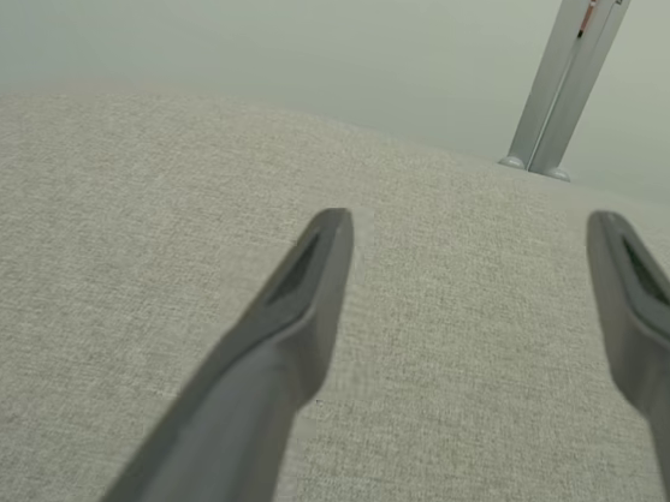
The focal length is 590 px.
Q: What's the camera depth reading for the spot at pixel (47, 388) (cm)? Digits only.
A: 23.1
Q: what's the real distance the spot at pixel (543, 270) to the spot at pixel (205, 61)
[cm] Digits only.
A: 58.5
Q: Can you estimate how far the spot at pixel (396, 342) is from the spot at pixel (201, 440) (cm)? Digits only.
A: 20.1
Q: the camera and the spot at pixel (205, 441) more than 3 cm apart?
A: yes
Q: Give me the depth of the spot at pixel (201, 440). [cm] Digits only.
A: 6.9
